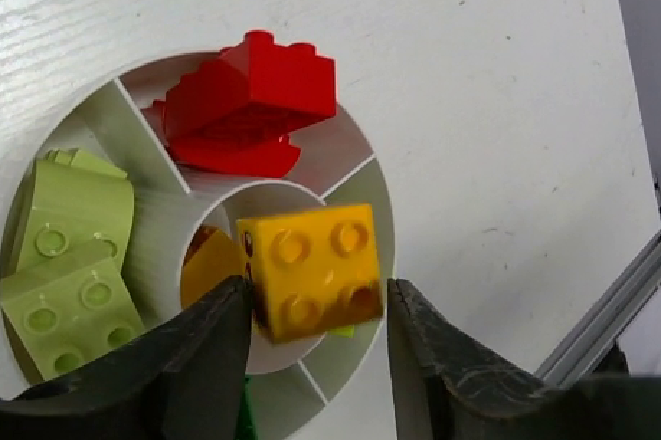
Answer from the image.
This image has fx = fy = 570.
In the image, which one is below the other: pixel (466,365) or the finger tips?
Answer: In the image, pixel (466,365) is below the finger tips.
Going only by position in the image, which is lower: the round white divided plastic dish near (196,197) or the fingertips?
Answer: The fingertips are lower in the image.
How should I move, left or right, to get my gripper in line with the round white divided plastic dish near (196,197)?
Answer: Measured against the claw, the round white divided plastic dish near (196,197) lies left.
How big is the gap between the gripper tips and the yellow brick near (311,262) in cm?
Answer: Right now, the yellow brick near (311,262) is 1.3 cm from the gripper tips.
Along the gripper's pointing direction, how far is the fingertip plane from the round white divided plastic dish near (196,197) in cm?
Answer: Ignoring sideways offset, the round white divided plastic dish near (196,197) is ahead of the fingertips along the tool axis by 3.7 cm.
